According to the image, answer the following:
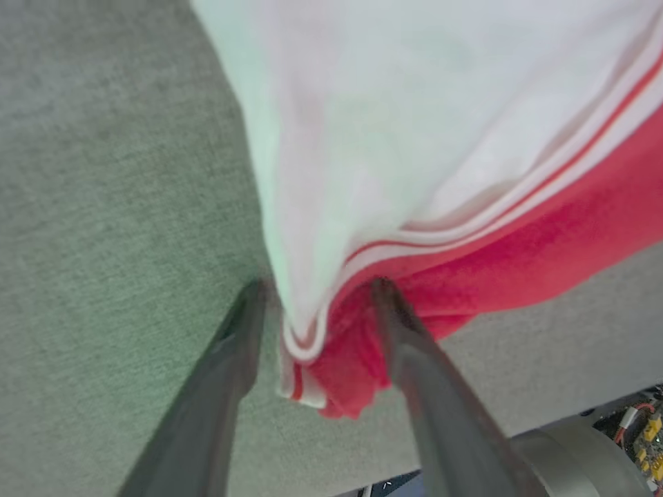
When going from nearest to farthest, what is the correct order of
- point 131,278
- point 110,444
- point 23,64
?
point 23,64 → point 131,278 → point 110,444

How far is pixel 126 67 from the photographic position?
69 millimetres

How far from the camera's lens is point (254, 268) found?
0.093 m

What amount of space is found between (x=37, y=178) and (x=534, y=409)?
196 mm

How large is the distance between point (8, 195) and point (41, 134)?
0.056 feet

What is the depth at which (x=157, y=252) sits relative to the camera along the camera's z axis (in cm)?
8.5

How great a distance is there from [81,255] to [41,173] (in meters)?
0.021

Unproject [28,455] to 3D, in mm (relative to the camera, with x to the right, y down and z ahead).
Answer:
(-102, 70, 107)

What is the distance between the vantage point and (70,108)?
0.070 metres

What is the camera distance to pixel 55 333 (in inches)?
3.53

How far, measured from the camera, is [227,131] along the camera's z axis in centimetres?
7.6

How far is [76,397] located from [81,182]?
0.069 meters

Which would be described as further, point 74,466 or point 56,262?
point 74,466

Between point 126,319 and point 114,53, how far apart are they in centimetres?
6.7

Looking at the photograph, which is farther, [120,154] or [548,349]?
[548,349]

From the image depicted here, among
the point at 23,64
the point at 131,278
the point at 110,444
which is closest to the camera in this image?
the point at 23,64

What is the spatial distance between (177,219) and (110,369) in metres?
0.053

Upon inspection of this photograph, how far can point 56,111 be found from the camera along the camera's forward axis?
0.228 ft

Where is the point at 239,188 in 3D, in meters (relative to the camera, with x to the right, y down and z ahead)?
(-0.023, -0.015, 0.083)

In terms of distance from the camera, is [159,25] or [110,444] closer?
[159,25]

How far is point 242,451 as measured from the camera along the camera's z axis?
5.03 inches

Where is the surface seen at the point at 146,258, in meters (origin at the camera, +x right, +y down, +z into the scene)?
(-0.047, 0.003, 0.085)

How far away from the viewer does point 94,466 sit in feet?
0.374
